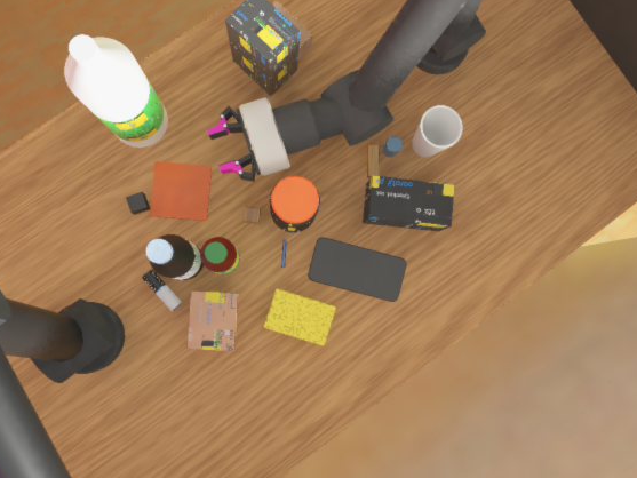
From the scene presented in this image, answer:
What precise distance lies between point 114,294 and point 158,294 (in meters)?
0.072

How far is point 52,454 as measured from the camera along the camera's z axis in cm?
69.2

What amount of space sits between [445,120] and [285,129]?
0.258 metres

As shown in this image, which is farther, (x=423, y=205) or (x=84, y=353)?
(x=423, y=205)

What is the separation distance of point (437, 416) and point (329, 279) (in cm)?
40.8

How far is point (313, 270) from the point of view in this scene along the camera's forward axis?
106.9 centimetres

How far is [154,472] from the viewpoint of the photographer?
103.6 centimetres

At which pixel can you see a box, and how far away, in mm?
[263, 42], 938 mm

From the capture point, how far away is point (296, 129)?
973 mm

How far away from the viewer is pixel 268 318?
104.2cm

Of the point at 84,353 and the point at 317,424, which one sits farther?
the point at 317,424

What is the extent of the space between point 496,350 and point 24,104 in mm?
1464

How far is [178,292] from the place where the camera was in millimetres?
1062

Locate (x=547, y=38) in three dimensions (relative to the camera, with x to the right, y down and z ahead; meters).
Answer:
(0.399, -0.350, 1.136)

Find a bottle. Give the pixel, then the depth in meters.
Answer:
(116, 89), 0.835 meters

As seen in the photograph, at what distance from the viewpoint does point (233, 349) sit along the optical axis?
3.384ft

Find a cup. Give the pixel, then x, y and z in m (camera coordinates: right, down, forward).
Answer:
(437,130), at (0.197, -0.178, 1.084)

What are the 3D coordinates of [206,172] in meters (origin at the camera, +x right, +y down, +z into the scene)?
(-0.179, -0.107, 1.076)

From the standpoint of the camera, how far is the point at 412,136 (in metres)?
1.107
